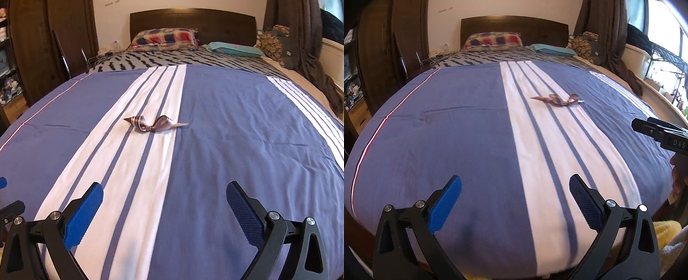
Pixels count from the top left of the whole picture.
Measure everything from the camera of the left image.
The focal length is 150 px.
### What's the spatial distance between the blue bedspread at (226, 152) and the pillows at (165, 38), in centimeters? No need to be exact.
Approximately 136 centimeters

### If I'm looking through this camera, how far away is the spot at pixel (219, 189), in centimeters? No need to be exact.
Approximately 20 centimeters

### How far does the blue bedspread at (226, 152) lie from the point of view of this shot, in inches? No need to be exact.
Approximately 10 inches

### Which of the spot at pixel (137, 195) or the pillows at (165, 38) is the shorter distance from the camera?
The spot at pixel (137, 195)

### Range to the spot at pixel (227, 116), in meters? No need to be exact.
Approximately 0.35 meters

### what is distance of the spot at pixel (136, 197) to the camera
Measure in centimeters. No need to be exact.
Approximately 20 centimeters

